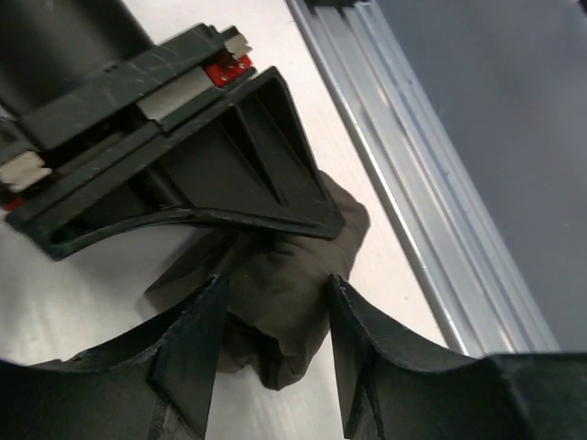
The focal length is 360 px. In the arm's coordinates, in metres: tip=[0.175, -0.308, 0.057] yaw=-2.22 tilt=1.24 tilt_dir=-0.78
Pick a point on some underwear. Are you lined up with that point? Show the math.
Underwear: pixel (280, 308)
Spot straight below the gripper: (279, 282)
Gap right in the image ≈ 0.001 m
Gap up in the image ≈ -0.010 m
Image right, in the arm's axes = (cos(yaw), sin(yaw)) = (cos(-2.22), sin(-2.22)) = (-0.605, -0.797)
Image up, in the arm's axes = (-sin(yaw), cos(yaw)) = (0.797, -0.605)
Move = gap right · image right + gap up · image up = 0.001 · (-0.605, -0.797) + (-0.010) · (0.797, -0.605) = (-0.009, 0.005) m
New position = tip + move = (0.175, -0.308) + (-0.009, 0.005) = (0.166, -0.303) m
Distance to move = √((-0.009)² + 0.005²) = 0.010 m
Lined up (within 0.02 m)? 0.010 < 0.02, so yes
